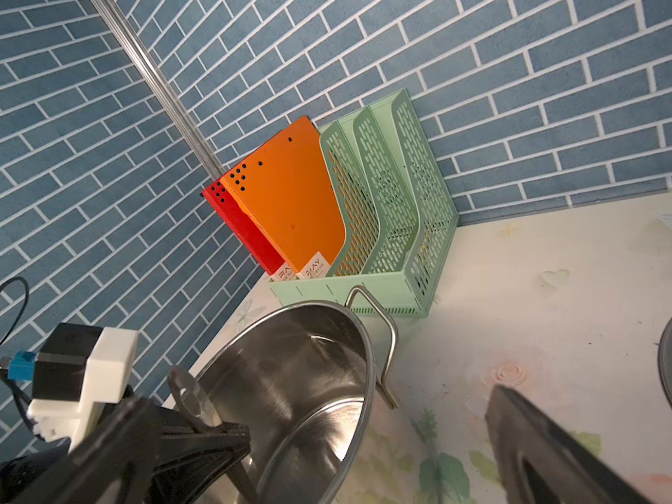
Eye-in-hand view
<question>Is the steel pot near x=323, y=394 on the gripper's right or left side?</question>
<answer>The steel pot near x=323, y=394? right.</answer>
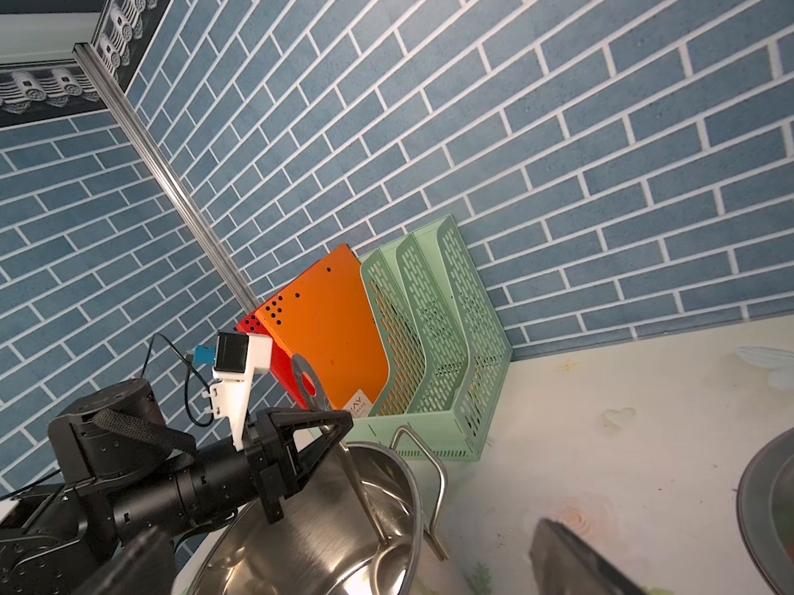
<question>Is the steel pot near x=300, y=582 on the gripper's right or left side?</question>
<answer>The steel pot near x=300, y=582? left.</answer>
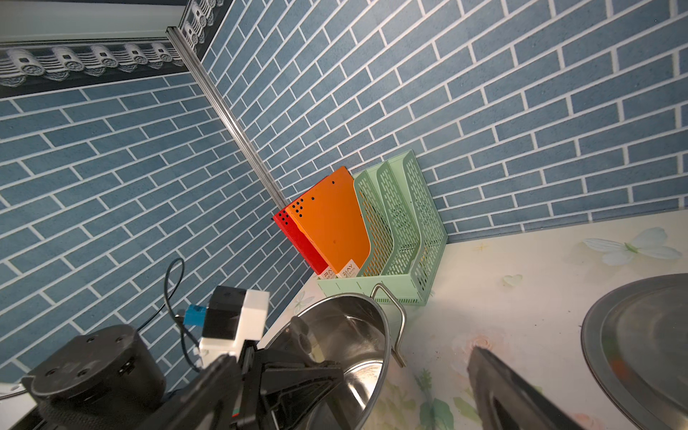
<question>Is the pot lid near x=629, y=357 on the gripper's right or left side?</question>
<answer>The pot lid near x=629, y=357? right.</answer>
